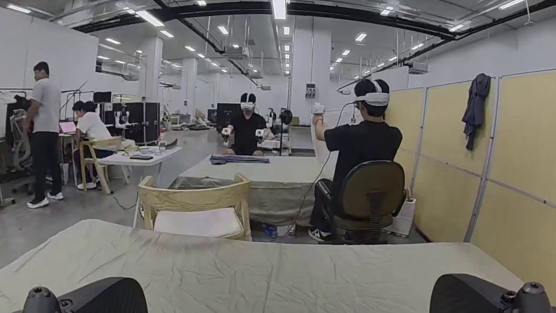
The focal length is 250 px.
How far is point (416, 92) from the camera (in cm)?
238.3
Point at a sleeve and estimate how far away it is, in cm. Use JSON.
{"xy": [335, 136], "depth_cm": 159.5}
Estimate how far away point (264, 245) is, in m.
1.019
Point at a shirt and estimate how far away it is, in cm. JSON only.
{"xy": [371, 141], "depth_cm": 149.5}
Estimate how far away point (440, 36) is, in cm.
587.3
